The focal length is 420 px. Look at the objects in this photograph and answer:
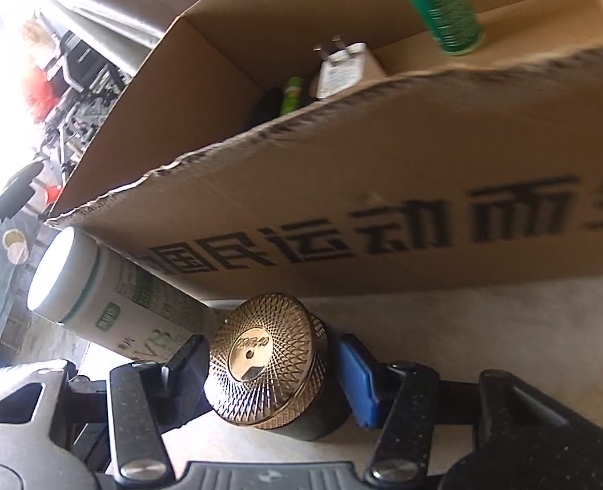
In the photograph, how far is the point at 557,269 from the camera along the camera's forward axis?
13.8cm

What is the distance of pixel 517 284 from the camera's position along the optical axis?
15.8 cm

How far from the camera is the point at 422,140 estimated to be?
97 mm

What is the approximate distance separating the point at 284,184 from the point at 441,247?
5.9 cm

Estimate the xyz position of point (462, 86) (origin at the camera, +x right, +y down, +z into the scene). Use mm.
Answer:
(33, -32, 79)

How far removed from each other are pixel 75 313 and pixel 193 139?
0.171m

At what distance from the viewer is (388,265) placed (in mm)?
166

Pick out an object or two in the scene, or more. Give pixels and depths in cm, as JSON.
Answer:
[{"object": "gold lid", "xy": [264, 374], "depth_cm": 13.6}, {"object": "big cardboard box", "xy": [407, 194], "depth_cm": 12.0}, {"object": "green dropper bottle", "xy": [437, 3], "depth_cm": 21.6}, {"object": "white plug adapter", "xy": [342, 68], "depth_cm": 22.7}]

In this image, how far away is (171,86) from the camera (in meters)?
0.303

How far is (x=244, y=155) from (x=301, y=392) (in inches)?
2.92

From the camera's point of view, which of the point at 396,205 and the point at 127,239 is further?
the point at 127,239

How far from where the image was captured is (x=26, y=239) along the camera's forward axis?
195.9 cm

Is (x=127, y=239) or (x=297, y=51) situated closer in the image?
(x=127, y=239)

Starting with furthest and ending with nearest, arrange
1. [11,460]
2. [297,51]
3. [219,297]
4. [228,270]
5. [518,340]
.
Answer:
1. [297,51]
2. [219,297]
3. [228,270]
4. [518,340]
5. [11,460]

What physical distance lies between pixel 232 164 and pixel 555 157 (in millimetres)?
90

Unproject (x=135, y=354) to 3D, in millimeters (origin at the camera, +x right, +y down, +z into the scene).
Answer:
(-92, 61, 220)

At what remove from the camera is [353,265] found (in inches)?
6.84

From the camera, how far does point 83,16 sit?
3.726 ft
